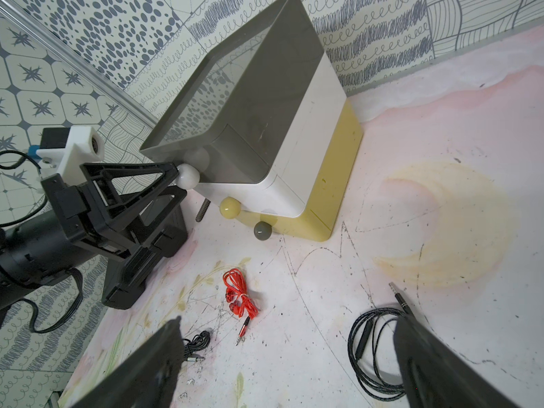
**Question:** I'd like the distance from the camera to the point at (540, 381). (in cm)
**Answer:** 15.5 centimeters

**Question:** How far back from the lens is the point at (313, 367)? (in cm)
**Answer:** 25.9 centimeters

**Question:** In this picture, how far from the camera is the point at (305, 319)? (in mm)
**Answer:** 291 millimeters

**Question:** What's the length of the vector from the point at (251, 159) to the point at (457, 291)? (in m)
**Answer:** 0.229 meters

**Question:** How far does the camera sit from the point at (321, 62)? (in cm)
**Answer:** 27.9 centimeters

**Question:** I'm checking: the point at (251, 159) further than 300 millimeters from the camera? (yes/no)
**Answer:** no

